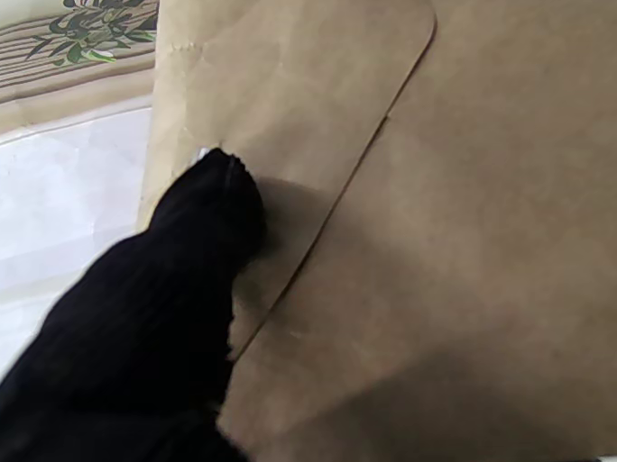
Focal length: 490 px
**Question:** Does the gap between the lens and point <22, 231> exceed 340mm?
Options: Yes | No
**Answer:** Yes

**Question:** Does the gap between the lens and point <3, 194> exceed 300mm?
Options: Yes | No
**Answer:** Yes

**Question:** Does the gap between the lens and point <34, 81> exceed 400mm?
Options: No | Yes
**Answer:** Yes

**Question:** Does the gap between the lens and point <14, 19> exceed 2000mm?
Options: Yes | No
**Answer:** No

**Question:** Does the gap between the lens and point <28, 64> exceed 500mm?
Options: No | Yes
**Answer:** Yes

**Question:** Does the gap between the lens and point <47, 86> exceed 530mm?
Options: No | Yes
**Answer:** Yes

